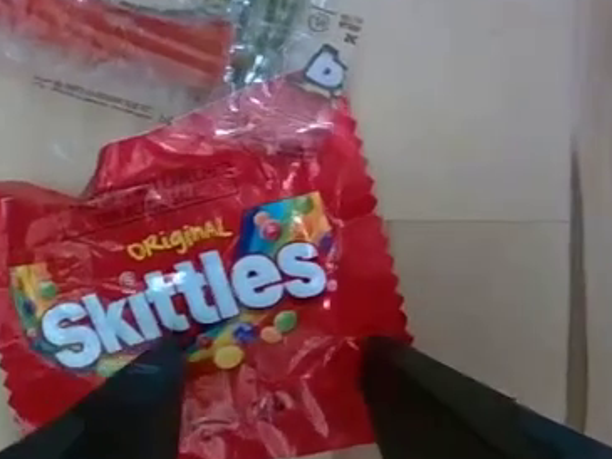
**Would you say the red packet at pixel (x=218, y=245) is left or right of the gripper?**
Left.

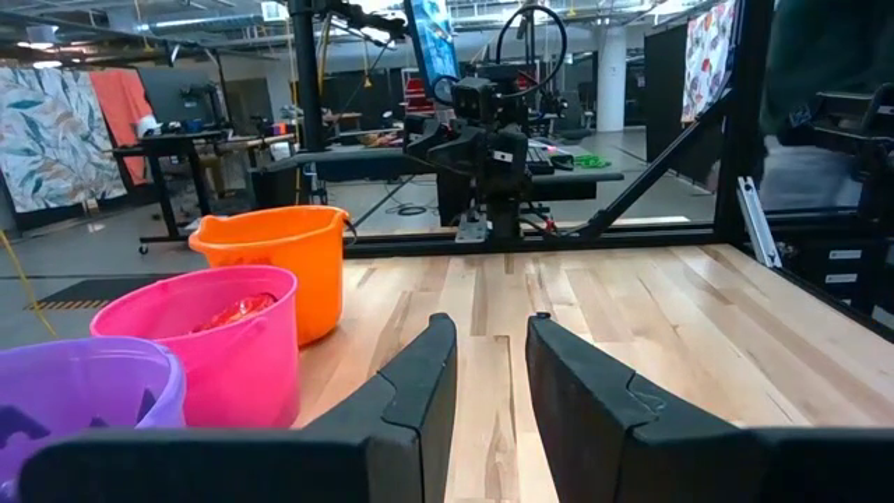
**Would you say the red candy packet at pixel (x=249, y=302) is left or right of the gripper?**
Left.

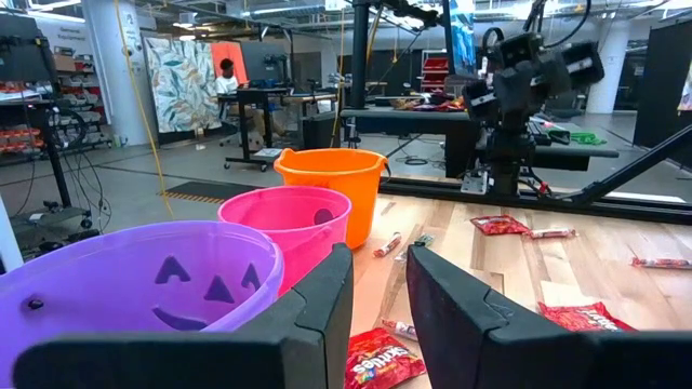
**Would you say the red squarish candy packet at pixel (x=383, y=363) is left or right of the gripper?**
Right.

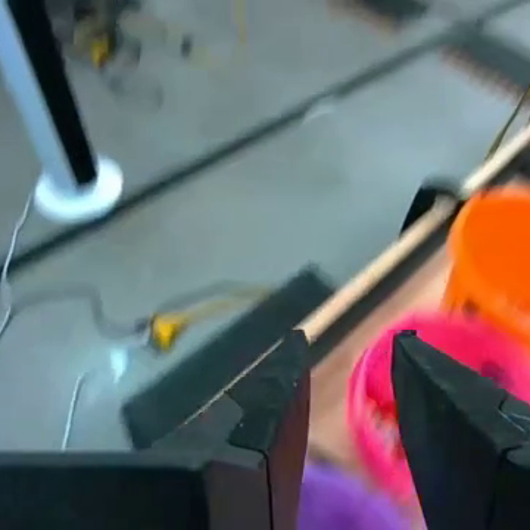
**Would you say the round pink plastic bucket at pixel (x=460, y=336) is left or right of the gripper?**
Right.

